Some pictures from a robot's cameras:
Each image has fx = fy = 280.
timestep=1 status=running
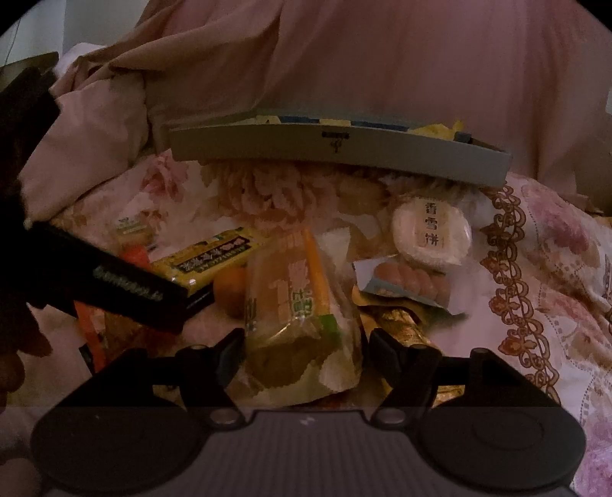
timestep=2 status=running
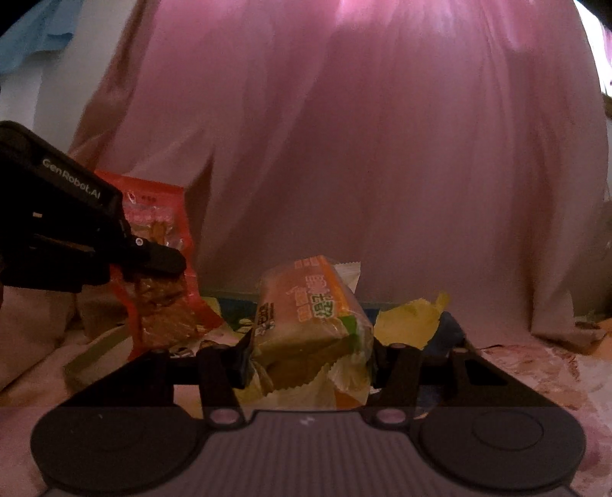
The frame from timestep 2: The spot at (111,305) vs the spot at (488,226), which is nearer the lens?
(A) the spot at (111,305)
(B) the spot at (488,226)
A
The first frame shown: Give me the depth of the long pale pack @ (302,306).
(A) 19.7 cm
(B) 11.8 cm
B
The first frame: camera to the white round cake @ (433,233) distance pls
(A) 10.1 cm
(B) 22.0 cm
B
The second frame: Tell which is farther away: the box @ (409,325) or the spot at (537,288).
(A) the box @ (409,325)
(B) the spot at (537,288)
B
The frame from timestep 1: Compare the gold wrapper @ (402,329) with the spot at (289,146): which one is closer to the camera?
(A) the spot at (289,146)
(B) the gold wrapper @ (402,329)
B
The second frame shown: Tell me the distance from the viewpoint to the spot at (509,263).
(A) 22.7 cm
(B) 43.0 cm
B
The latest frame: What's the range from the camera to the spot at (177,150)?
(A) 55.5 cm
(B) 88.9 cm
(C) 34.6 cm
C
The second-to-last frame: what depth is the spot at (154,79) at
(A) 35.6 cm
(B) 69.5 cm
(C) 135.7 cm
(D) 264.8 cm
A
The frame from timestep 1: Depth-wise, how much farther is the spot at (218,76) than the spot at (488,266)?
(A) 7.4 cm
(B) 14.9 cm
B
